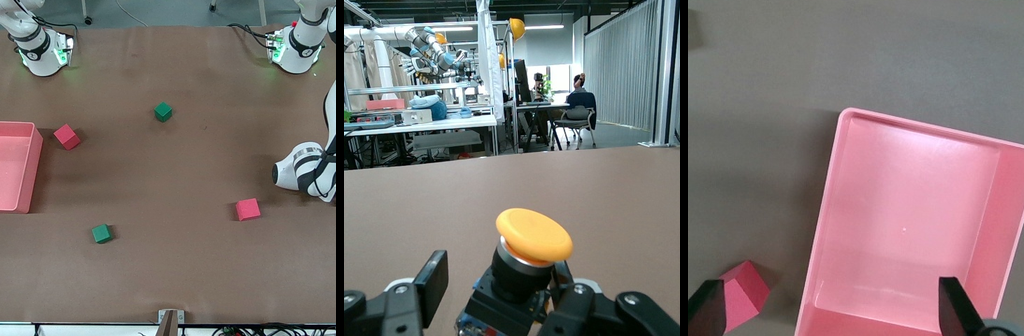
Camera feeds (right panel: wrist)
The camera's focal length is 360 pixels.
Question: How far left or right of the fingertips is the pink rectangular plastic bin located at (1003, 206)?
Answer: 208 millimeters to the right

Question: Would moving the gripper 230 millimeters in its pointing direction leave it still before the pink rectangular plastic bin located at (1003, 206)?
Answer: yes

